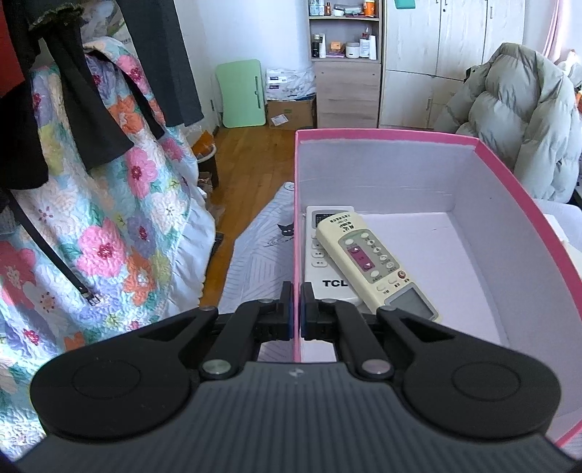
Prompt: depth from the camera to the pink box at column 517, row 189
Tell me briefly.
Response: Looks like 18.4 cm.

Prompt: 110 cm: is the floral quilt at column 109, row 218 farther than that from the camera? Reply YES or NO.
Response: NO

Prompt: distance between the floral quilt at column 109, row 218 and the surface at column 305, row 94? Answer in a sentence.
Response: That's roughly 171.5 cm.

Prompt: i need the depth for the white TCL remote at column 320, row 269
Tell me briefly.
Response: Estimated at 24.3 cm.

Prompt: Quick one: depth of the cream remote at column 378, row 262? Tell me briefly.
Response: Approximately 23.1 cm.

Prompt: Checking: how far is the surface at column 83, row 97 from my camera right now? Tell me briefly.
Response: Roughly 49.2 cm from the viewpoint.

